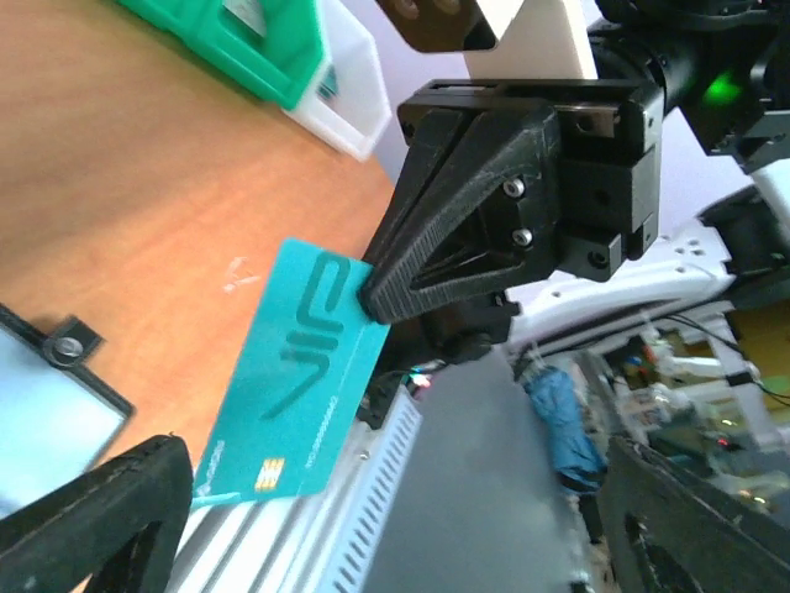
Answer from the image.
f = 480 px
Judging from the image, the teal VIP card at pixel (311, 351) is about 0.082 metres long.
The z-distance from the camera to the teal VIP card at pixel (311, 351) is 0.148 metres.
